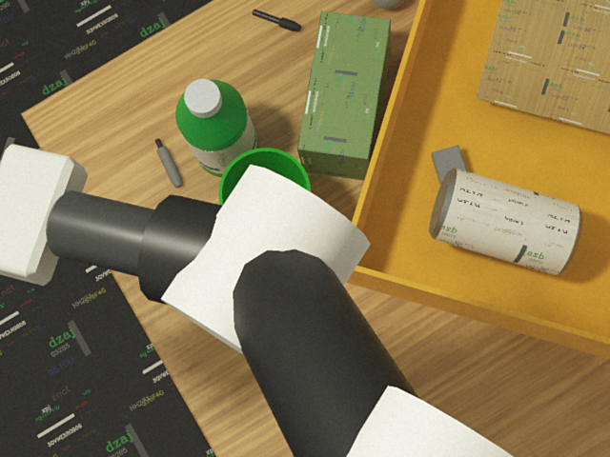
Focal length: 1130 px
the can at [506, 222] depth from viewpoint - 0.972 m
the plug at [279, 21] depth from viewpoint - 1.105 m
the box at [345, 95] depth from viewpoint - 1.012 m
the surface at [318, 101] depth from viewpoint - 1.013 m
